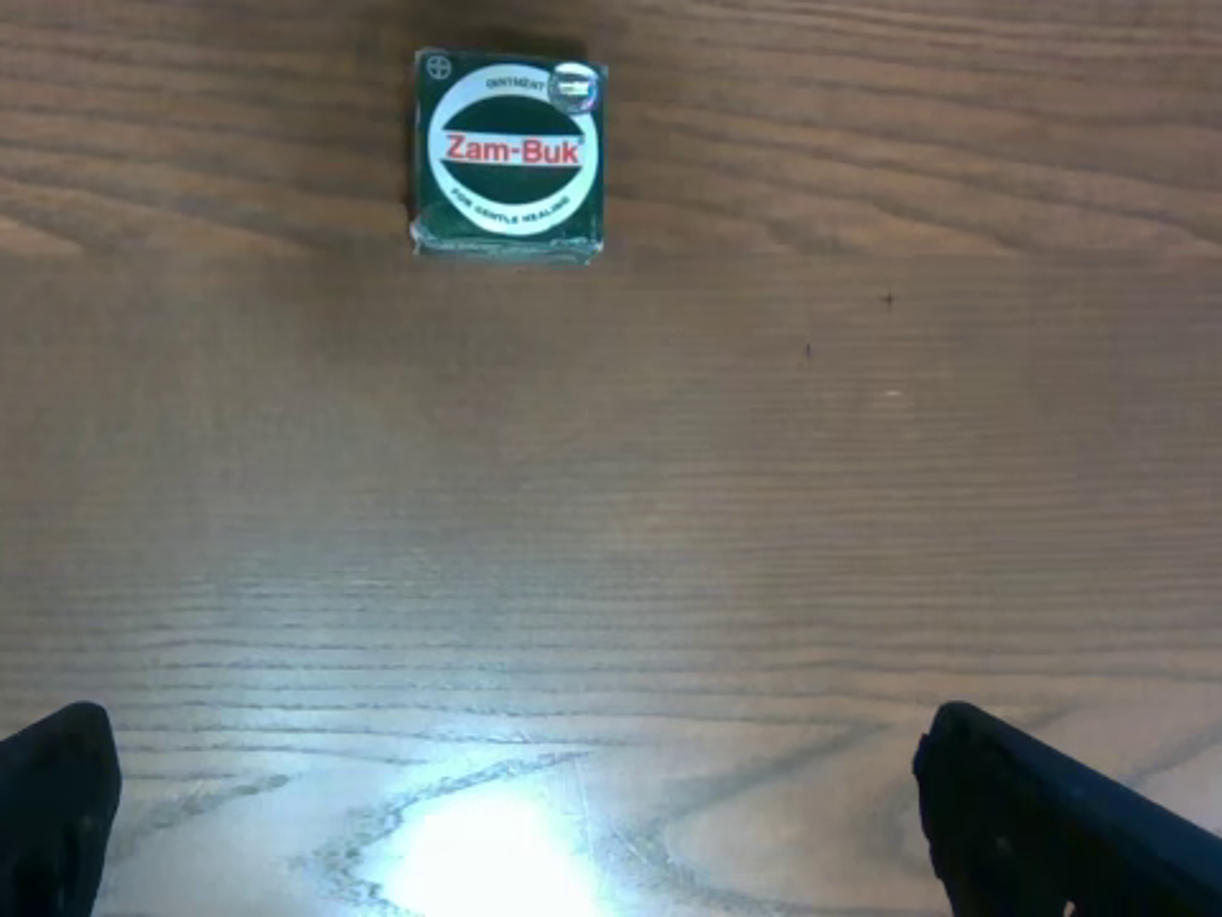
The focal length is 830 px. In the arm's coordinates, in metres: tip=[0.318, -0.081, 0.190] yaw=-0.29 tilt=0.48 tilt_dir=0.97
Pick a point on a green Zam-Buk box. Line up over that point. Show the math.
Green Zam-Buk box: at (510, 110)
Spot straight below the gripper: (423, 554)
Error right in the picture ≈ 0.026 m
Error up in the picture ≈ 0.149 m
Picture right, in the arm's axes = (cos(yaw), sin(yaw)) = (cos(-0.29), sin(-0.29)) = (0.958, -0.286)
Picture up, in the arm's axes = (-sin(yaw), cos(yaw)) = (0.286, 0.958)
Move = error right × picture right + error up × picture up = 0.026 × (0.958, -0.286) + 0.149 × (0.286, 0.958) = (0.068, 0.135) m
Goal = tip + move = (0.318, -0.081) + (0.068, 0.135) = (0.386, 0.054) m
Distance to move = √(0.068² + 0.135²) = 0.151 m
Already lined up (within 0.02 m)? 0.151 ≥ 0.02, so no
